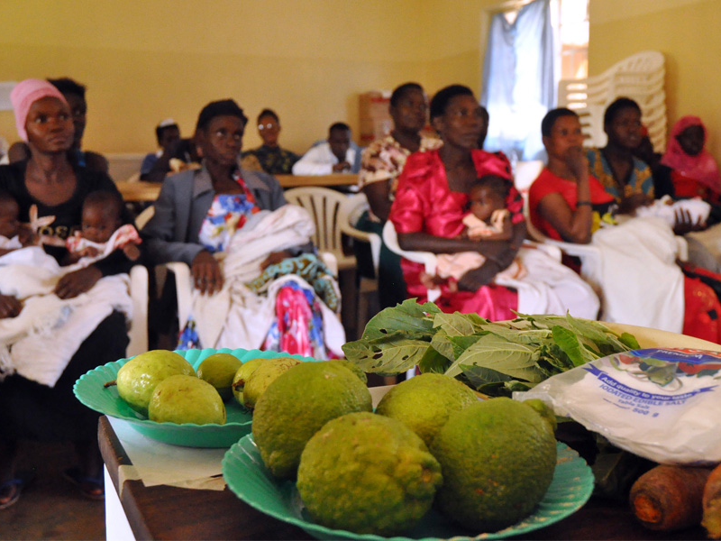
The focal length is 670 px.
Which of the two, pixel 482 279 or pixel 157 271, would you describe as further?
pixel 157 271

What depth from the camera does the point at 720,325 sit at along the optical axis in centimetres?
282

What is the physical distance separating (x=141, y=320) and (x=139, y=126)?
17.0 feet

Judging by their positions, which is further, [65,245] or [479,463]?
[65,245]

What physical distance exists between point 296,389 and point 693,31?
15.8 ft

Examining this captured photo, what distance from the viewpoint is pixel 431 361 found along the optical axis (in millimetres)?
849

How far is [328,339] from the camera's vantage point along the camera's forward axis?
8.44 feet

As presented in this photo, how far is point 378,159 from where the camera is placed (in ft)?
11.1

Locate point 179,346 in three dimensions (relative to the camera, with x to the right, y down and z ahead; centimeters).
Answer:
(-67, 28, 252)

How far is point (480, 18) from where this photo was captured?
7.24 meters

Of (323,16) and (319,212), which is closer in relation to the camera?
(319,212)

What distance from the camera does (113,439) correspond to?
0.81 metres

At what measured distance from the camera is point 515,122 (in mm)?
7235

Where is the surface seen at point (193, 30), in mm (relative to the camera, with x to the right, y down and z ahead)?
(-1796, -2583, 7278)

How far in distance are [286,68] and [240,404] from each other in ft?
24.3

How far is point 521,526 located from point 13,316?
2.02 metres

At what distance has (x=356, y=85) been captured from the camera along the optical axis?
8223 millimetres

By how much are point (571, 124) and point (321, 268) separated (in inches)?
55.7

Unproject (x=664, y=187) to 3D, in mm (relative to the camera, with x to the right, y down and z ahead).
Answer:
(1758, -482, 3837)

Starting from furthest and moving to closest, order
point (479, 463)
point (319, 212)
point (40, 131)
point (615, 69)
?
1. point (615, 69)
2. point (319, 212)
3. point (40, 131)
4. point (479, 463)

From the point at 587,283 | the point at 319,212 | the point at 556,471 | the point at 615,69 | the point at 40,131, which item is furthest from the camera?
the point at 615,69

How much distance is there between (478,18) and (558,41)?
3.34 feet

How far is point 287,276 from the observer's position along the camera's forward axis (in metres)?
2.57
